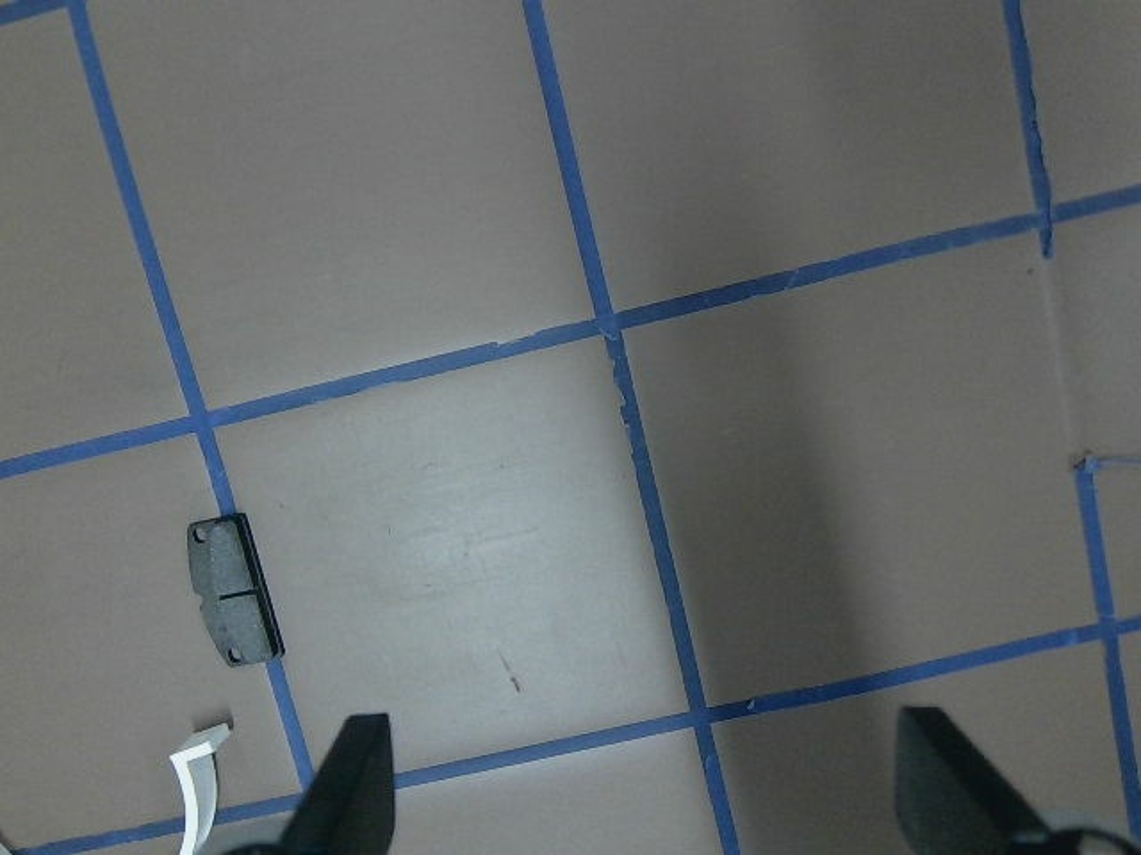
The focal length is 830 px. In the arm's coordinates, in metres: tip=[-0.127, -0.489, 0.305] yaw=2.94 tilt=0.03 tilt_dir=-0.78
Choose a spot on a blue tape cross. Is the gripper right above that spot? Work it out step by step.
Blue tape cross: at (220, 481)
Going straight down, the gripper lands at: (614, 477)
Offset right in the image ≈ -0.228 m
Offset up in the image ≈ 0.002 m
Image right, in the arm's axes = (cos(yaw), sin(yaw)) = (cos(2.94), sin(2.94)) = (-0.980, 0.200)
Image up, in the arm's axes = (-sin(yaw), cos(yaw)) = (-0.200, -0.980)
Move = offset right × image right + offset up × image up = -0.228 × (-0.980, 0.200) + 0.002 × (-0.200, -0.980) = (0.223, -0.048) m
New position = tip + move = (-0.127, -0.489) + (0.223, -0.048) = (0.096, -0.537) m
Length of the move = √(0.223² + (-0.048)²) = 0.228 m
Lined up (within 0.02 m)? 0.228 ≥ 0.02, so no
